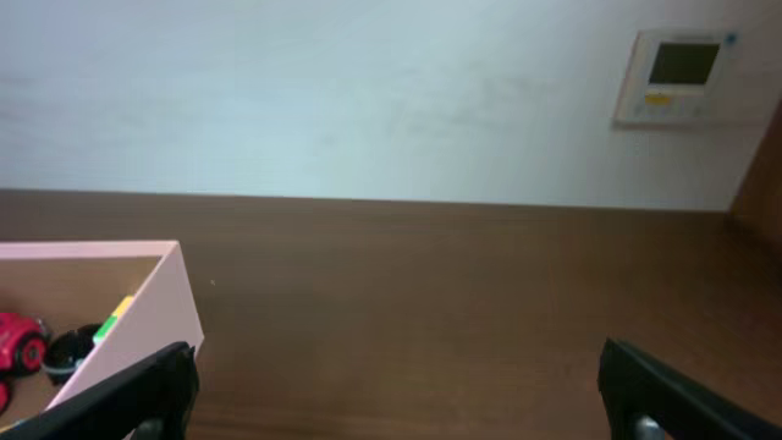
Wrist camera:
### Would the gripper have to move left or right to meet the red toy car?
left

### How far ahead along the tool axis is the red toy car from the TCP?
about 6.7 inches

